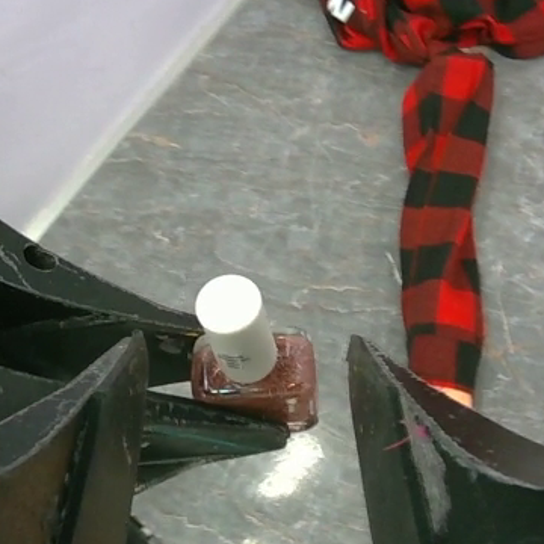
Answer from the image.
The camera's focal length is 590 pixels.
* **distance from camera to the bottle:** 15 cm
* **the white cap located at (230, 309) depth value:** 14 cm
